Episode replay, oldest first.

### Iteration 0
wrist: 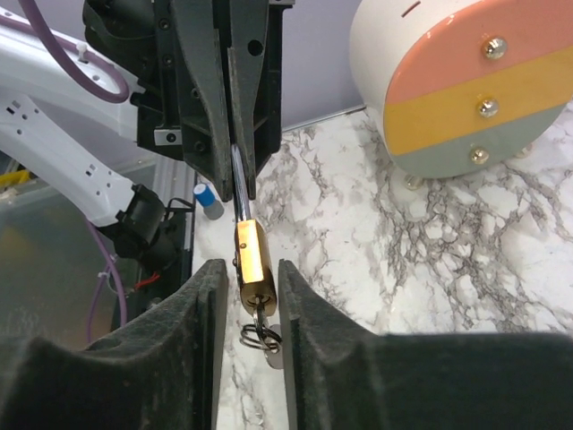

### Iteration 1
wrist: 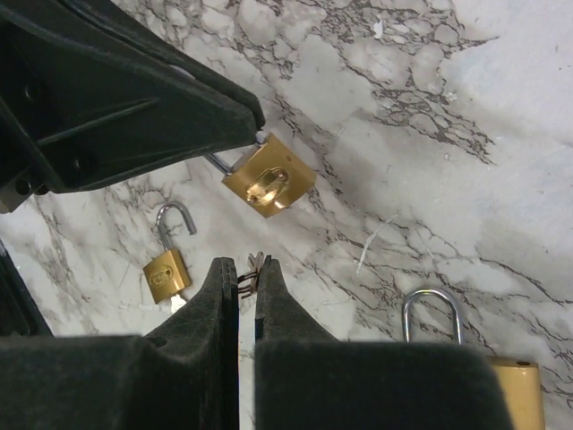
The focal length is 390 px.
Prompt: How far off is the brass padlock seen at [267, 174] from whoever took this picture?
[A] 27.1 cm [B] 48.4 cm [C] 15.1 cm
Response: C

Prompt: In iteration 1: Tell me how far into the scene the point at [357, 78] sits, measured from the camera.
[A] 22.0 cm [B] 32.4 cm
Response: A

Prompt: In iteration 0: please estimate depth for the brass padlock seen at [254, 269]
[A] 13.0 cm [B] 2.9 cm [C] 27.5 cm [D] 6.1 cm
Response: A

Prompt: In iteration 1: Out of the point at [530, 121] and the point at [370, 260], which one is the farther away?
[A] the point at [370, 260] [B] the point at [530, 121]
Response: A

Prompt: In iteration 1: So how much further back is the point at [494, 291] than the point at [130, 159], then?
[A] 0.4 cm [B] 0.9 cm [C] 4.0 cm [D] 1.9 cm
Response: C

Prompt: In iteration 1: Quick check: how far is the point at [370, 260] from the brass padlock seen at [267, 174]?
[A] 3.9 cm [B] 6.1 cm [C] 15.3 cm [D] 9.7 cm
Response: D

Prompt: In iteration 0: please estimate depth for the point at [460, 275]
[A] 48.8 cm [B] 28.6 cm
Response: A

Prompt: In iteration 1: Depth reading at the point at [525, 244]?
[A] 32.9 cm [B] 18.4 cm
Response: B

